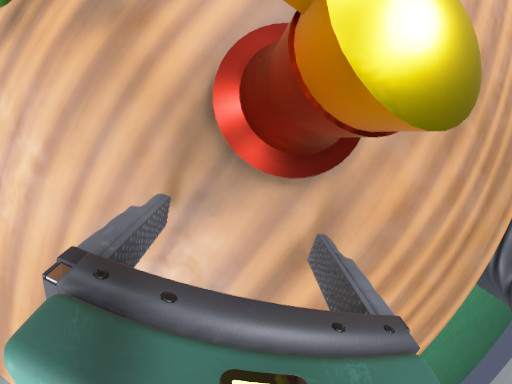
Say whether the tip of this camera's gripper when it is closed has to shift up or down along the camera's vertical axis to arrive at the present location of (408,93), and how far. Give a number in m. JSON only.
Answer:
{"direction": "up", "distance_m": 0.050}

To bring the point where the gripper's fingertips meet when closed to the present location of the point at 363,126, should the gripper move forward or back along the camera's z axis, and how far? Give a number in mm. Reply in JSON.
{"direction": "back", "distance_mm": 110}

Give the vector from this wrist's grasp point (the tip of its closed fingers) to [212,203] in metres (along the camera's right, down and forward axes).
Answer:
(-0.024, -0.019, 0.014)

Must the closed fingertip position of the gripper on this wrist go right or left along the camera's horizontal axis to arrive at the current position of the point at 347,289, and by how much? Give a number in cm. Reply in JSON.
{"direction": "right", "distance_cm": 5.8}

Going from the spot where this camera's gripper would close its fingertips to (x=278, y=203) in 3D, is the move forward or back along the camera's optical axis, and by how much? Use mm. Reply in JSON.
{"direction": "forward", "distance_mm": 20}

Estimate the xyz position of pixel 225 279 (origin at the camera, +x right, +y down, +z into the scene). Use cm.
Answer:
(-2.7, 7.6, 21.2)

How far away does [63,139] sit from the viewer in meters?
0.172

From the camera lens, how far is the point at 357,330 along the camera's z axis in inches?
2.62

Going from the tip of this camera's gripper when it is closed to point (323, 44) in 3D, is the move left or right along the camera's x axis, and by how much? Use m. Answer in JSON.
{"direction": "right", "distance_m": 0.027}

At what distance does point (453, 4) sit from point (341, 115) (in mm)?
50

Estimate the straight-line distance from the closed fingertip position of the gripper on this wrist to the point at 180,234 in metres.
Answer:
0.054

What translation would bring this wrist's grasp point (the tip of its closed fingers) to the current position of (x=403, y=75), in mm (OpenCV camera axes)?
(42, -53, -139)

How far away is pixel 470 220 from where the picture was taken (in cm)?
23.6

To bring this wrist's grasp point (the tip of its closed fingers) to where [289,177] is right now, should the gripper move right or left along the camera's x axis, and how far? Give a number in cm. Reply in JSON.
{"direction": "right", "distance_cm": 3.5}

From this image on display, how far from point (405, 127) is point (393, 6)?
30 millimetres

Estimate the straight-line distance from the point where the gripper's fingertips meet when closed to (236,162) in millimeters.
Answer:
52

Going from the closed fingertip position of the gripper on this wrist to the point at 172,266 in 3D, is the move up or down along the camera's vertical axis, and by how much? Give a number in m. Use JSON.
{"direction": "down", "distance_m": 0.036}

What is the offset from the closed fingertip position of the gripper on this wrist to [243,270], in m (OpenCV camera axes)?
(0.000, 0.040, 0.029)

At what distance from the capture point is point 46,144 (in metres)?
0.170

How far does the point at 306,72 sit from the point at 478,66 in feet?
0.176
